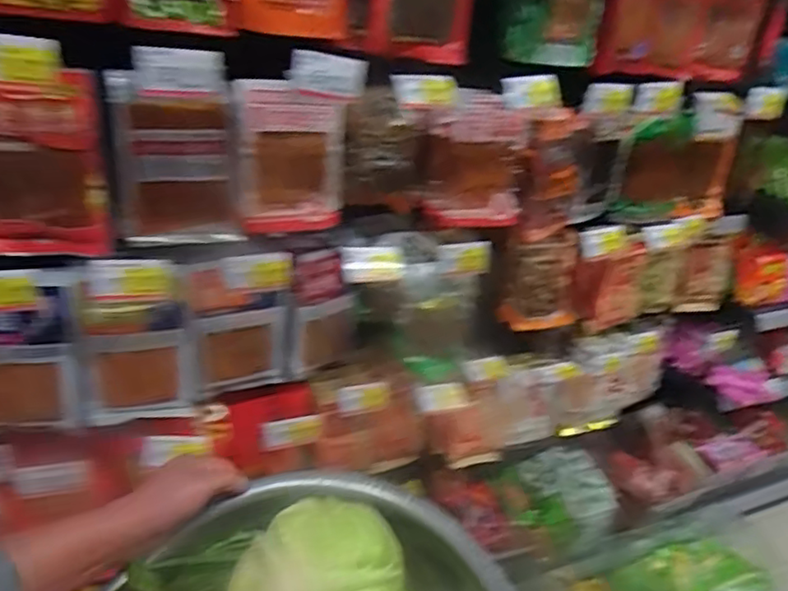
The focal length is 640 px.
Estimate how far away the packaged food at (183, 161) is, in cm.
99.0
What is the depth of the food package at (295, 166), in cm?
109.4
